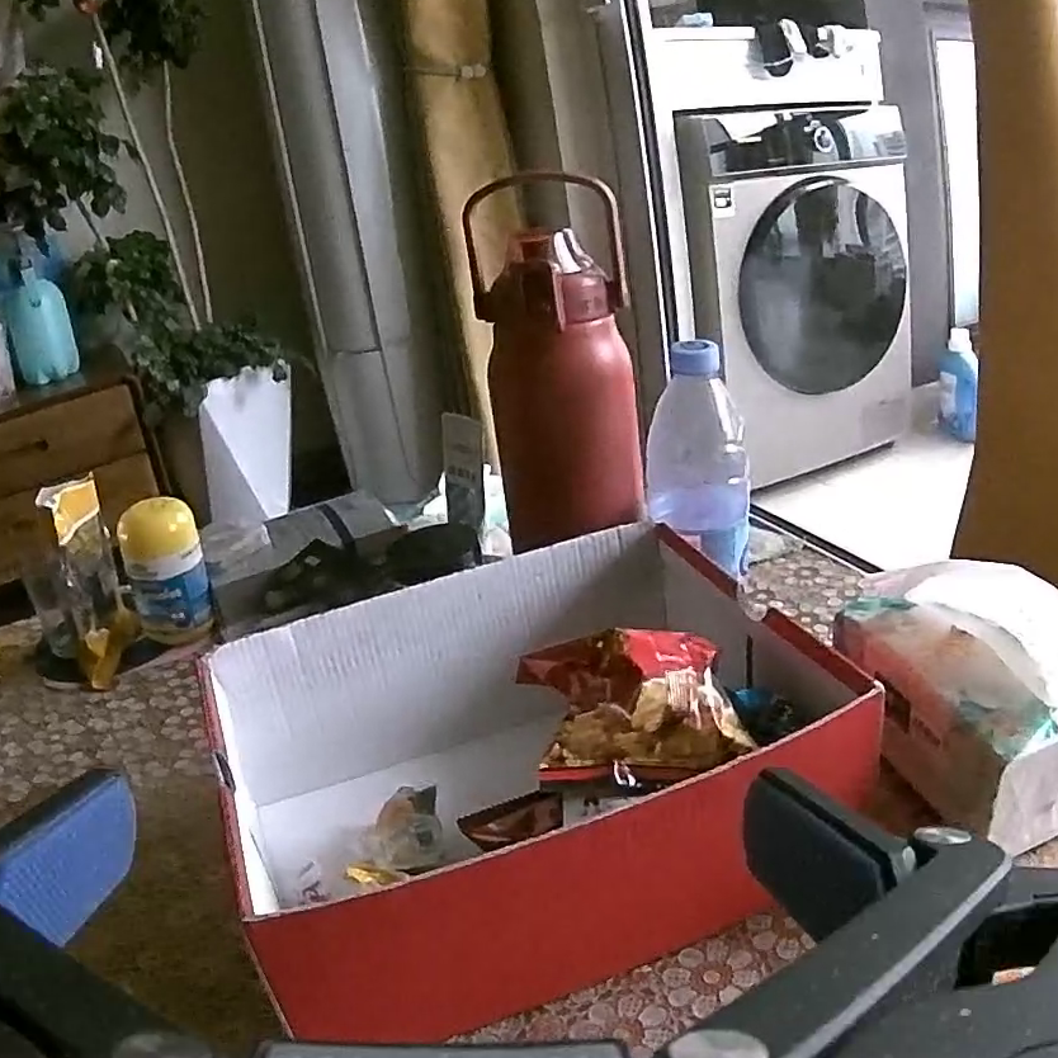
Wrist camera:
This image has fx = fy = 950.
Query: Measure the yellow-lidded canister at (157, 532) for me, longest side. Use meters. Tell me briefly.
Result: 0.114 m, roughly.
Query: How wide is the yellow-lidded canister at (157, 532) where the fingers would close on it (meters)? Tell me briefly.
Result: 0.058 m
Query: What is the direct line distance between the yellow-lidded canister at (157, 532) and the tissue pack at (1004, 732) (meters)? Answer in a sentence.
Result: I get 0.564 m.
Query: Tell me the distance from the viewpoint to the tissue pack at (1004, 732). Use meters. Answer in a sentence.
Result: That's 0.363 m.
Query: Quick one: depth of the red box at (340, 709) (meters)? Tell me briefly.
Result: Close to 0.522 m.
